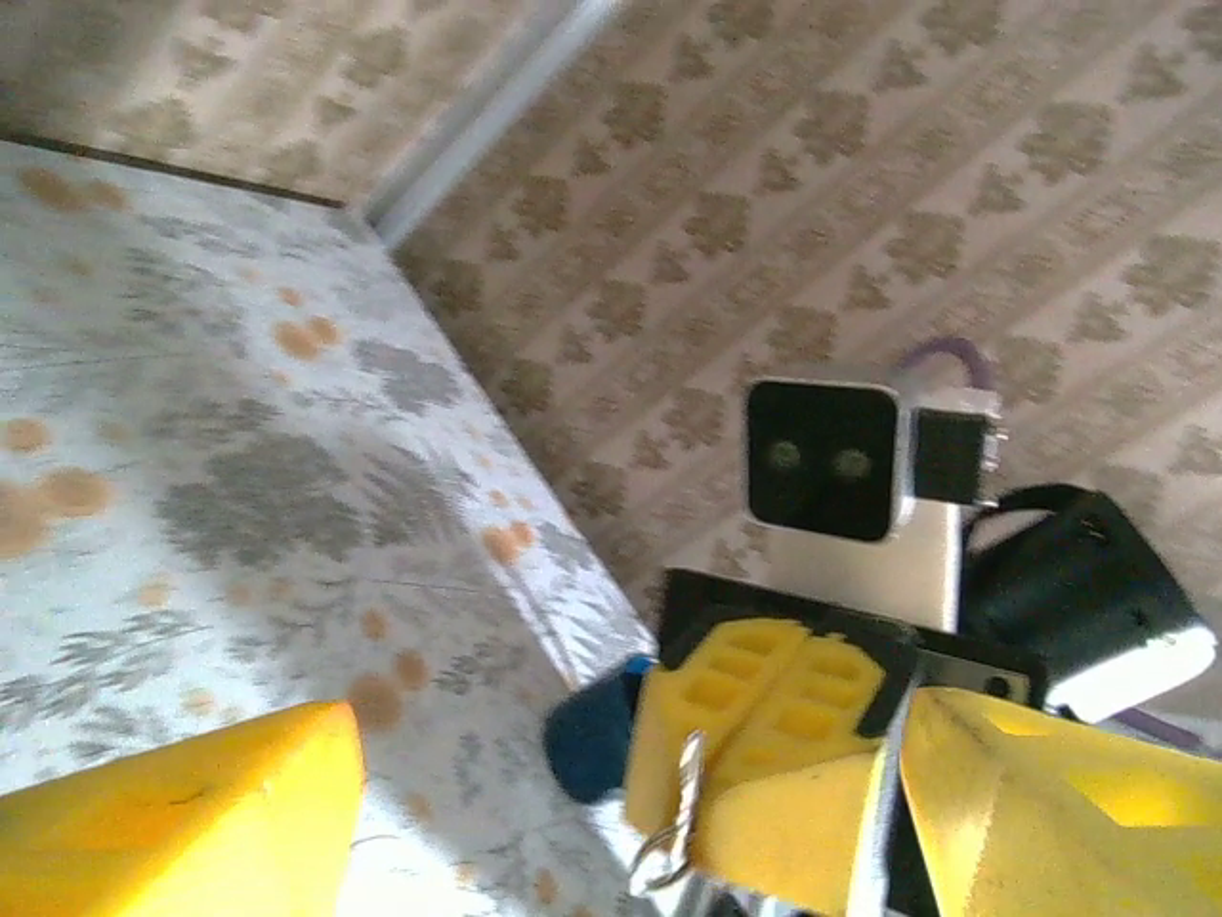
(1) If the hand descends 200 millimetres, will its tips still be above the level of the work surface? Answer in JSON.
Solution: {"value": true}
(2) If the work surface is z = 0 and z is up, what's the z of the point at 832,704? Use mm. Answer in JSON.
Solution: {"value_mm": 319}
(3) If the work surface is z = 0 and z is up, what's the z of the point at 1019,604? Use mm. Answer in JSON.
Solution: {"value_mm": 349}
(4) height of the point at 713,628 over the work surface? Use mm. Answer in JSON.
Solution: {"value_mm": 297}
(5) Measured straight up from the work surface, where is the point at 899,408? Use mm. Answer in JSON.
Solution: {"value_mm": 359}
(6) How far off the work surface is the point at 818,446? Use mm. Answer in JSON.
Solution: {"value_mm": 337}
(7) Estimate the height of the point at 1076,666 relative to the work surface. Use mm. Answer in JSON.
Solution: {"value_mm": 352}
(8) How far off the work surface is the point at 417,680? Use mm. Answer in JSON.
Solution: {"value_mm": 0}
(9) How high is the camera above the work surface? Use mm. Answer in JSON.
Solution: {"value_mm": 371}
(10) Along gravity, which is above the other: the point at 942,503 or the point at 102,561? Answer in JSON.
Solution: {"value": "point at 942,503"}
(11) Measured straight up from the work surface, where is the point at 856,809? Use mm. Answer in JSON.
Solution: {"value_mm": 318}
